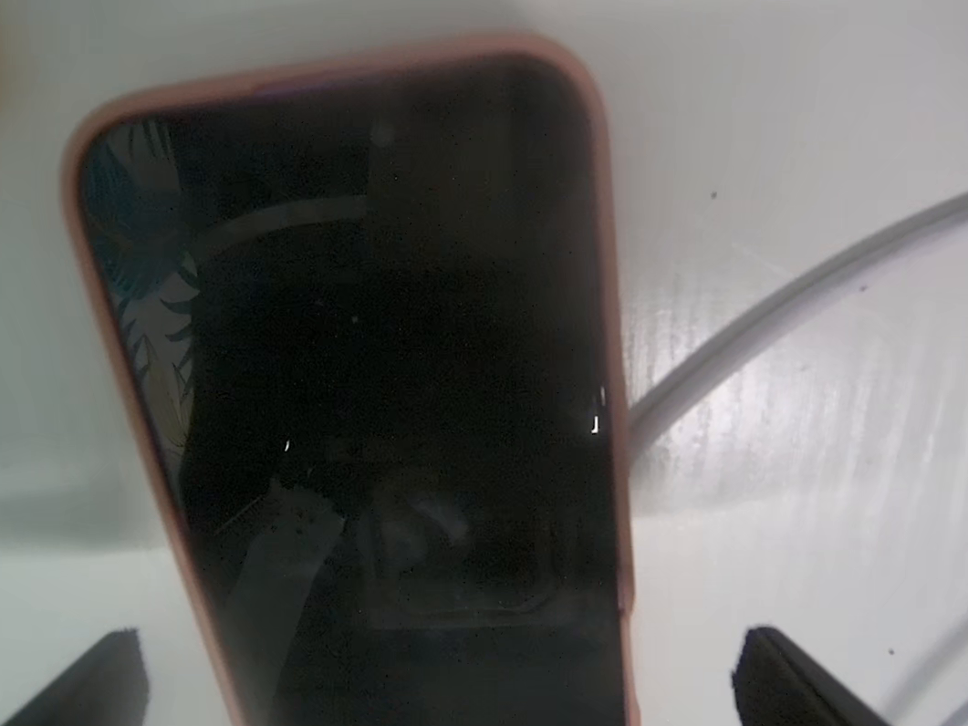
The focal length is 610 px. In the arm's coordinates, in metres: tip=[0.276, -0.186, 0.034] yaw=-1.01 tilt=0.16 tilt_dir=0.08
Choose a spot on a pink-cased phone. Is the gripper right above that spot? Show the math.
Pink-cased phone: at (369, 379)
Going straight down, the gripper lands at: (432, 588)
Offset right in the image ≈ -0.009 m
Offset up in the image ≈ 0.039 m
Image right, in the arm's axes = (cos(yaw), sin(yaw)) = (cos(-1.01), sin(-1.01)) = (0.532, -0.847)
Image up, in the arm's axes = (-sin(yaw), cos(yaw)) = (0.847, 0.532)
Move = offset right * image right + offset up * image up = -0.009 * (0.532, -0.847) + 0.039 * (0.847, 0.532) = (0.028, 0.028) m
Goal = tip + move = (0.276, -0.186) + (0.028, 0.028) = (0.304, -0.158) m
Length of the move = sqrt(0.028^2 + 0.028^2) = 0.040 m
Lined up (within 0.02 m)? 0.040 >= 0.02, so no
